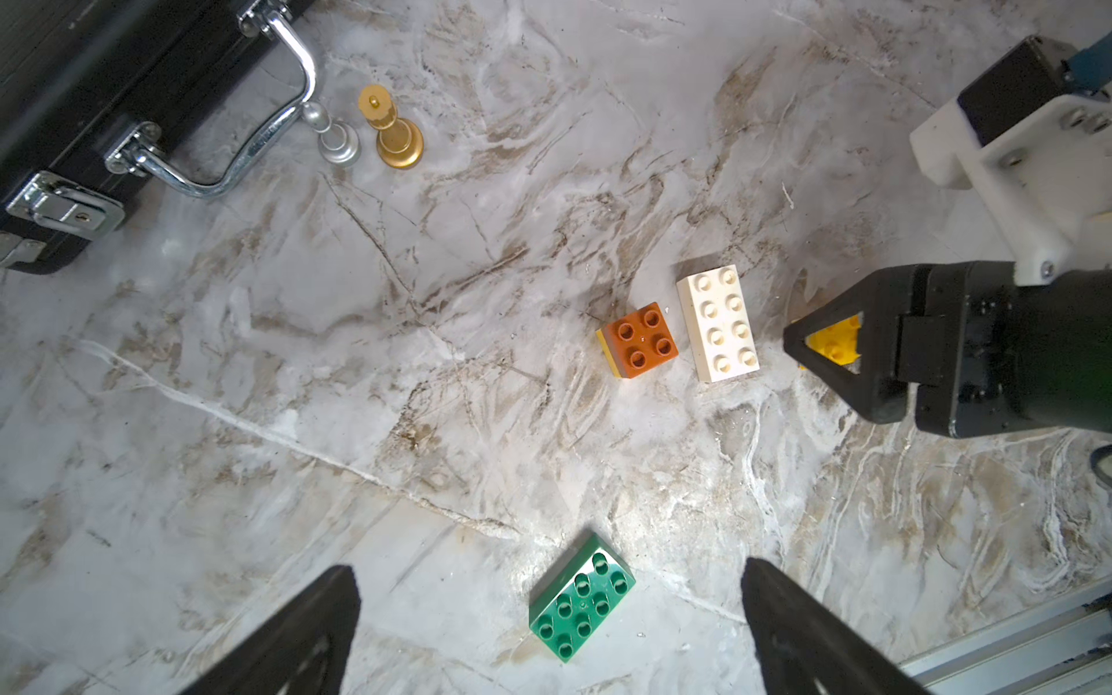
1. Straight-line distance, the silver knob located at 336,140 to the brass knob located at 394,128?
39 mm
2. longest dimension the green brick located at 581,602
66 mm
